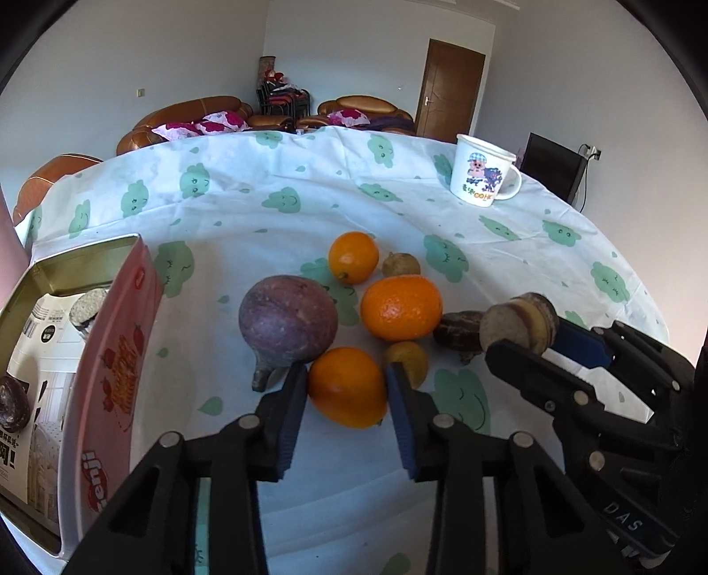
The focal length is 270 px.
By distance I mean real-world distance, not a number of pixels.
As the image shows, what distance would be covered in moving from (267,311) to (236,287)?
83 millimetres

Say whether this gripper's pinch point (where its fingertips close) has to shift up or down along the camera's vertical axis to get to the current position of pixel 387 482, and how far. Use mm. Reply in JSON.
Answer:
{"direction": "down", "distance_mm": 48}

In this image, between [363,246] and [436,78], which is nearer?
[363,246]

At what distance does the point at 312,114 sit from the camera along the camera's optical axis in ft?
11.55

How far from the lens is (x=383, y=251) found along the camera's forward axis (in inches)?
9.23

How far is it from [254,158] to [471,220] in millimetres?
305

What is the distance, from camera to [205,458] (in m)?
0.06

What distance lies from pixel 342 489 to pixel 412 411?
55 millimetres

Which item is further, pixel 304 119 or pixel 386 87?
pixel 386 87

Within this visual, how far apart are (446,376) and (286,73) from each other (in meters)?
4.87

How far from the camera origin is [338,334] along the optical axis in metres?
0.16

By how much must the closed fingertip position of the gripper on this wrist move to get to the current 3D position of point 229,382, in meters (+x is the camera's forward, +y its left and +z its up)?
(0.001, 0.062, -0.008)

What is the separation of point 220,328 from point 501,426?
0.18 meters

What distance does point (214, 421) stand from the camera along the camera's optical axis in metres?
0.11

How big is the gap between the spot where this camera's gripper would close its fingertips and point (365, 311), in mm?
35

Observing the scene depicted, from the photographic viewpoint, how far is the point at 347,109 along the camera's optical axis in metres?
2.99

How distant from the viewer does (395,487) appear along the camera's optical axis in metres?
0.10

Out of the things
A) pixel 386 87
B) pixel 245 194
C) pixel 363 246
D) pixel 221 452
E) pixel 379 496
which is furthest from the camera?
pixel 386 87

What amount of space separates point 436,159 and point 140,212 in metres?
0.47

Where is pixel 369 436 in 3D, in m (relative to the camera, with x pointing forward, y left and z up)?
(0.120, -0.011, -0.065)

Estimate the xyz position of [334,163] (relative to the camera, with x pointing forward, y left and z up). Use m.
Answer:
(0.357, 0.017, 0.202)

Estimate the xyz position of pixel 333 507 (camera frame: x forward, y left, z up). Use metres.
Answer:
(0.093, 0.006, -0.089)

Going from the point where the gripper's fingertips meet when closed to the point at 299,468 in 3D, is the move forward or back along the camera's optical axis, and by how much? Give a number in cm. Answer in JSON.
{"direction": "back", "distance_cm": 2.5}

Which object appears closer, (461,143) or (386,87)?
(461,143)

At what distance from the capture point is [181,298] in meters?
0.17

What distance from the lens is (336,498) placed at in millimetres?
96

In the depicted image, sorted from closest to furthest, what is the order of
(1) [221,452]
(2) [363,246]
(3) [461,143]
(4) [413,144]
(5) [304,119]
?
1. (1) [221,452]
2. (2) [363,246]
3. (3) [461,143]
4. (4) [413,144]
5. (5) [304,119]
